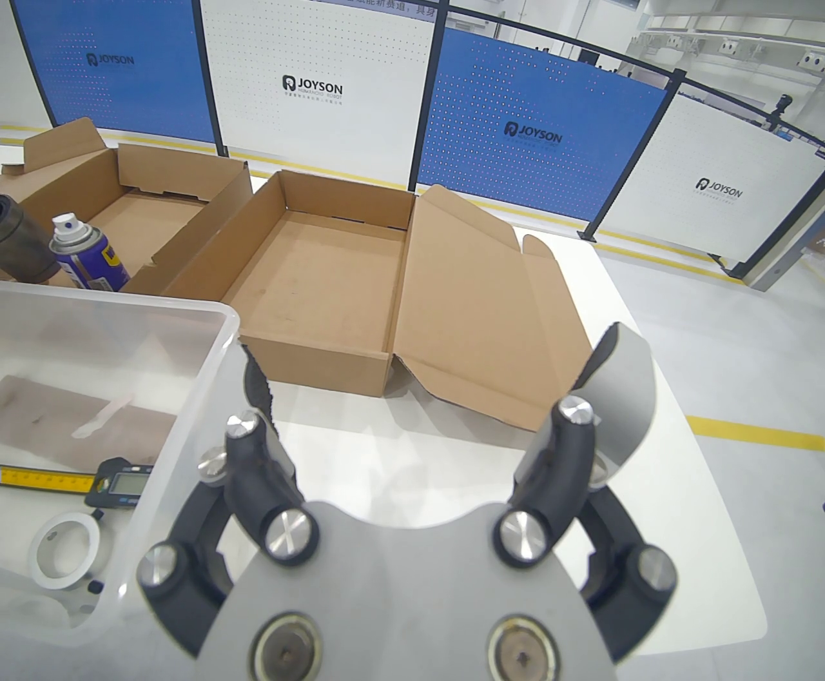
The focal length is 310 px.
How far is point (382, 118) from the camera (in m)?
2.057
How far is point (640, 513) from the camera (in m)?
0.272
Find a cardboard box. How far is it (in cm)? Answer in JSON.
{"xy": [339, 277], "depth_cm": 41.5}
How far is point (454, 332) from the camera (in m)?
0.315
